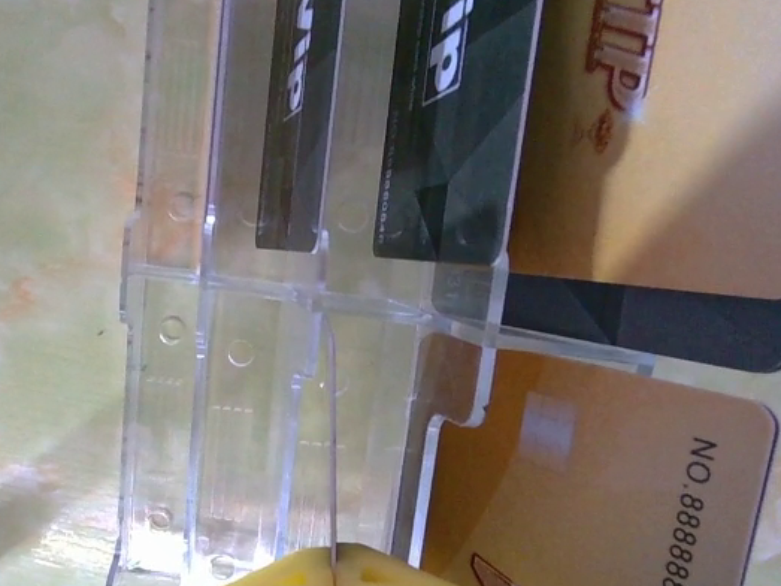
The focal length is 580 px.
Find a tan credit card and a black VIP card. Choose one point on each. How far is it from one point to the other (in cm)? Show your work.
Tan credit card: at (598, 503), depth ~ 8.0 cm
Black VIP card: at (465, 42), depth ~ 9.1 cm
Offset across the image ~ 7.2 cm
Depth offset = 9.1 - 8.0 = 1.1 cm
Straight-line distance = sqrt(offset across the image**2 + depth offset**2) = sqrt(7.2**2 + 1.1**2) = 7.3 cm
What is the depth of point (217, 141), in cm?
16.8
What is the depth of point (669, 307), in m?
0.074
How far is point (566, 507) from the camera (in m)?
0.084
